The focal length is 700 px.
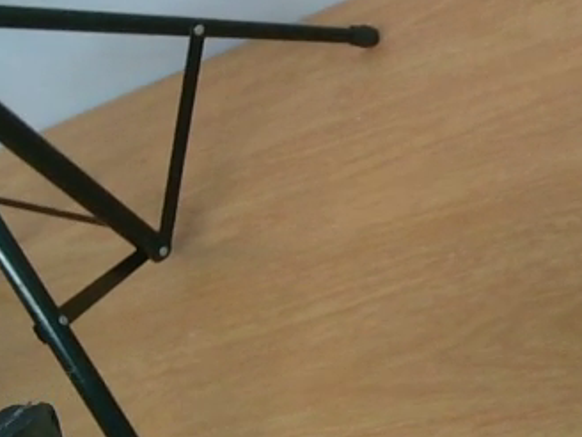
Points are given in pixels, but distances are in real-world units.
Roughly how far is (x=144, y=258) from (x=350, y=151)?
0.16m

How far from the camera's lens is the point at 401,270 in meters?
0.42

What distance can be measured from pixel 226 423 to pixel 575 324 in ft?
0.69

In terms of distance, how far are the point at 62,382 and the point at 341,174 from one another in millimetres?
248

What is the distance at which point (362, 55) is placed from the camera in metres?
0.56

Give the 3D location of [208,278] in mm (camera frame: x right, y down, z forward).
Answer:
(-57, 42, 506)

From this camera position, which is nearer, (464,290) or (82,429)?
(464,290)

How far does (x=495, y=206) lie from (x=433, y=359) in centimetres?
10.1

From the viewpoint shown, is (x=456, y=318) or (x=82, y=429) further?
(x=82, y=429)

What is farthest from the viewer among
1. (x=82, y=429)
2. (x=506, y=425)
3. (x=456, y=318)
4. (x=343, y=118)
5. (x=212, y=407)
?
(x=343, y=118)

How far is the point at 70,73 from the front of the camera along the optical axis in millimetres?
705

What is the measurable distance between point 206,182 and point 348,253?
0.542ft

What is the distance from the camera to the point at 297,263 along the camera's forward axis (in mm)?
469

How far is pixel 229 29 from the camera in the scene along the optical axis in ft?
1.56

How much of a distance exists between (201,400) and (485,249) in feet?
0.65

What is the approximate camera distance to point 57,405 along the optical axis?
513 mm

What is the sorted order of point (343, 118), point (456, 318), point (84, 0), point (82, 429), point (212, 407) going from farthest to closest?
point (84, 0) → point (343, 118) → point (82, 429) → point (212, 407) → point (456, 318)

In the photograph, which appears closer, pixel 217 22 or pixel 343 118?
pixel 217 22

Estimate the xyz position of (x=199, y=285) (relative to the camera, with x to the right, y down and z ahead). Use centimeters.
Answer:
(-6.3, 4.6, 50.6)

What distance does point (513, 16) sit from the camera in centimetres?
49.1

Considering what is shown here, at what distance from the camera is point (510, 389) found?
0.34m

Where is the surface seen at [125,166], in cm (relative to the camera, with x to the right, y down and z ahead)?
(-14.6, -4.7, 64.2)

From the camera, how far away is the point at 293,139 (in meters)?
0.54
